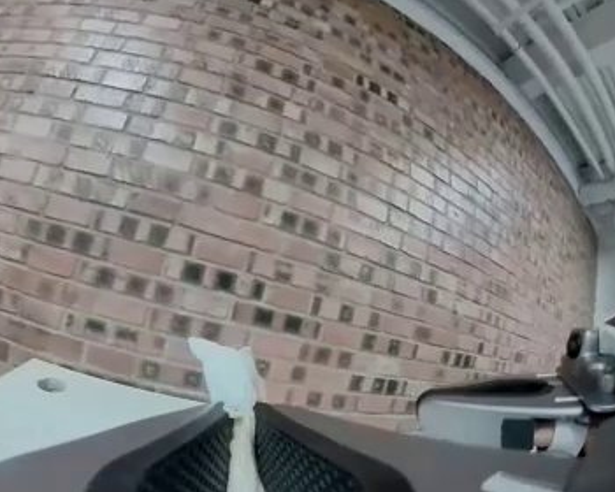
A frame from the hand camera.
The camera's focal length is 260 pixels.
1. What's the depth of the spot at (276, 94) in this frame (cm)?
68.4 centimeters
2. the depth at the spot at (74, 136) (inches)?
17.5 inches
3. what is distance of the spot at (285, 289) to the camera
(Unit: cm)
62.8 centimeters
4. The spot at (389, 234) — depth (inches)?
30.9 inches
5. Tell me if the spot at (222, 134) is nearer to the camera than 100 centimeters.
yes
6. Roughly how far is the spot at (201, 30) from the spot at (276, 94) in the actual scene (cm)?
29.7 centimeters
